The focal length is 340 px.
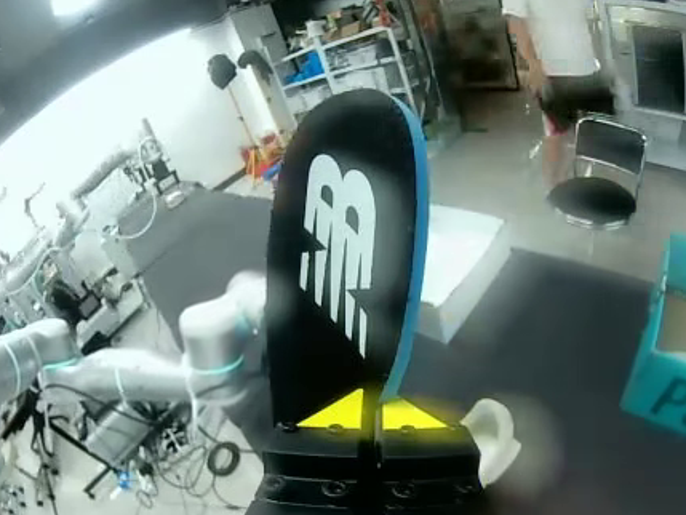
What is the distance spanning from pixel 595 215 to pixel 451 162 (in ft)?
6.960

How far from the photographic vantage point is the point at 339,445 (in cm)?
7.6

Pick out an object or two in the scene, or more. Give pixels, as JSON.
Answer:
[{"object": "insole", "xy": [344, 264]}]

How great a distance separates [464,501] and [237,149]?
522.0 cm

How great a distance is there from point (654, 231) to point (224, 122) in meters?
5.060

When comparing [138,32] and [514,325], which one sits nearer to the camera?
[514,325]

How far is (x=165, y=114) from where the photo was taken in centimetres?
381.0

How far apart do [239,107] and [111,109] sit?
191.6 centimetres

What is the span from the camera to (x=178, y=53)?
11.989 feet

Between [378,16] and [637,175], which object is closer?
[637,175]

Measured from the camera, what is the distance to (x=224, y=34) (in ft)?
13.113

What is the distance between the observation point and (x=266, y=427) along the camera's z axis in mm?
590

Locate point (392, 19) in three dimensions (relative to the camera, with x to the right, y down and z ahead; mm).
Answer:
(432, -2418, 2792)

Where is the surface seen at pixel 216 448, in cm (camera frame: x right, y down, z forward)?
(-66.5, 95.0, 143.0)

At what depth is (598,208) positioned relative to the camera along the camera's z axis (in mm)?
995

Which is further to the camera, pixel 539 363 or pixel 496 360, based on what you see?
pixel 496 360

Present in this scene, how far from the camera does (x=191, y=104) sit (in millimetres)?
4024

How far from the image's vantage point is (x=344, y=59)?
11.563 feet
